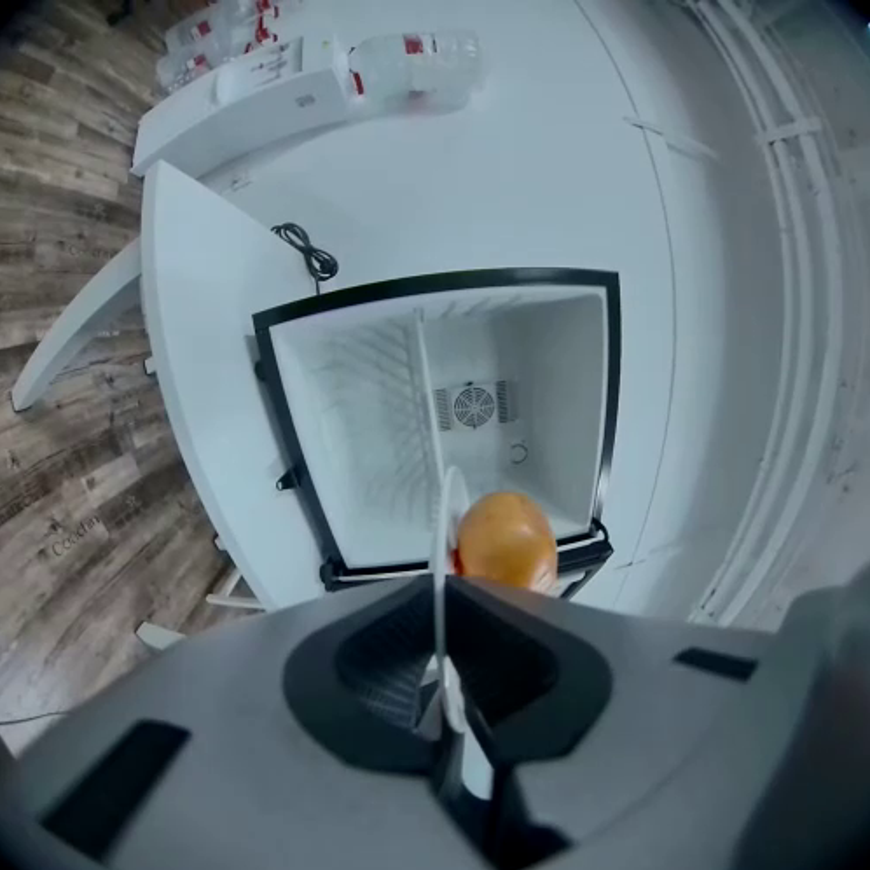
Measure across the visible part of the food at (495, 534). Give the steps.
True size ≈ 5.6 cm
Edge pixels: (458, 527), (554, 547)
Size in the image = √((554 - 458)² + (547 - 527)²) = 98 px
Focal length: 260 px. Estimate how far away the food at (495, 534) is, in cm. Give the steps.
Depth = focal length × true size / size in the image = 260 × 5.6 / 98 = 14.9 cm
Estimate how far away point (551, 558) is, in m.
0.137
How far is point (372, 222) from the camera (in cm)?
61.0
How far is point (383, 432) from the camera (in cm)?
53.3
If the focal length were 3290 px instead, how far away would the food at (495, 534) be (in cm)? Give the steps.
Depth = focal length × true size / size in the image = 3290 × 5.6 / 98 = 188.0 cm
